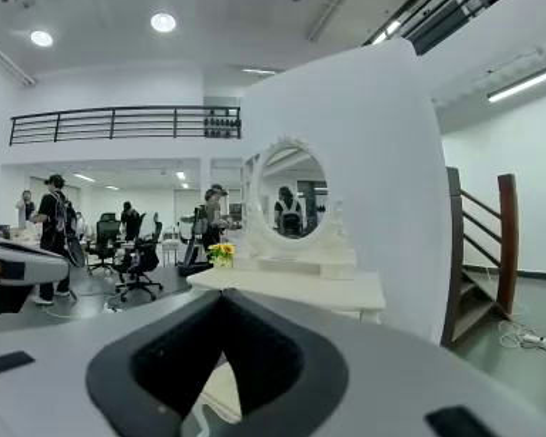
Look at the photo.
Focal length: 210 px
Depth reading at the dressing table at [296, 286]?
Answer: About 105 centimetres
Pixel [182, 238] or pixel [384, 57]: which one is farther away from the camera?
Answer: Pixel [182, 238]
Which is at less depth: pixel [225, 39] or pixel [41, 308]?
Answer: Pixel [41, 308]
Could you work out the distance between the dressing table at [296, 286] and pixel [384, 57]?
Answer: About 143 centimetres
I want to know how far pixel [386, 60] is from the camera.
Answer: About 111 centimetres
